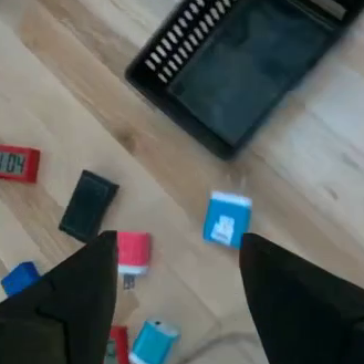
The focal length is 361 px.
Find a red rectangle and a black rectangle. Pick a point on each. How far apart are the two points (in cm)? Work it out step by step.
Red rectangle: at (9, 163), depth ~ 36.9 cm
Black rectangle: at (87, 204), depth ~ 33.2 cm
Gap in the image plane ~ 9.6 cm
Depth gap = 36.9 - 33.2 = 3.7 cm
Straight-line distance = sqrt(gap in the image plane**2 + depth gap**2) = sqrt(9.6**2 + 3.7**2) = 10.3 cm
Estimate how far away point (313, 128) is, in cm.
28.7
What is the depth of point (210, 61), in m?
0.319
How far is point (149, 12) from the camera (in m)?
0.345
